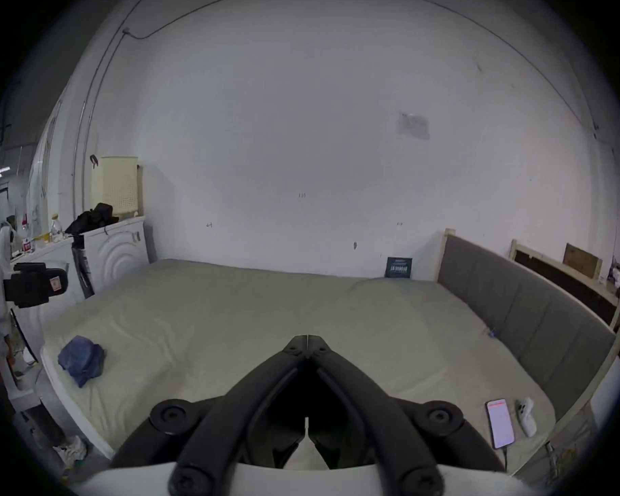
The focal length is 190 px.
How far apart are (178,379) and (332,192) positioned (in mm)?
1117

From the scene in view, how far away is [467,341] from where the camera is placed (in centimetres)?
49.4

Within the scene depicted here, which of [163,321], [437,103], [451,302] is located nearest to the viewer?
[163,321]

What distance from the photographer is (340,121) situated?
98.2 cm

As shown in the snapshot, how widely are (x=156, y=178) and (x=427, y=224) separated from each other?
2010 millimetres

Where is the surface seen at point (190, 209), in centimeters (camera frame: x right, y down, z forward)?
(-85.3, -28.0, 119.4)

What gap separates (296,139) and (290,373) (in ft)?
3.901

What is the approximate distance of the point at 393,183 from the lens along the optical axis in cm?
105.2

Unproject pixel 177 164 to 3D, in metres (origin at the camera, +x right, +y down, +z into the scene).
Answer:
(-0.968, -0.620, 1.115)

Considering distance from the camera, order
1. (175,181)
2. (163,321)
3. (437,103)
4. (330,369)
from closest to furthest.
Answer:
(330,369), (163,321), (437,103), (175,181)

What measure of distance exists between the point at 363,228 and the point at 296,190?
1.526 ft

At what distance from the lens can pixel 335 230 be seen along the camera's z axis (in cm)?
115.4

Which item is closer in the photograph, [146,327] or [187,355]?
[187,355]

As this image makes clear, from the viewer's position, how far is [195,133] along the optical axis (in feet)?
3.431

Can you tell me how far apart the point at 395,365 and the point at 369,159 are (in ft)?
3.412

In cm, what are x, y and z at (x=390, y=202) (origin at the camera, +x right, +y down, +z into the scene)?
(48.6, -27.6, 108.4)

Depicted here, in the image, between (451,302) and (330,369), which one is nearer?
(330,369)

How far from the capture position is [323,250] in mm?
1190

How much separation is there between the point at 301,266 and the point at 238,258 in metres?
0.431

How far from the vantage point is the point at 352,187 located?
108.2cm

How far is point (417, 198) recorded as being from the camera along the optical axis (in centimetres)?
105.9

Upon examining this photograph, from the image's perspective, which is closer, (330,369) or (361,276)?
(330,369)

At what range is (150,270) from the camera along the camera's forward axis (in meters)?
0.995
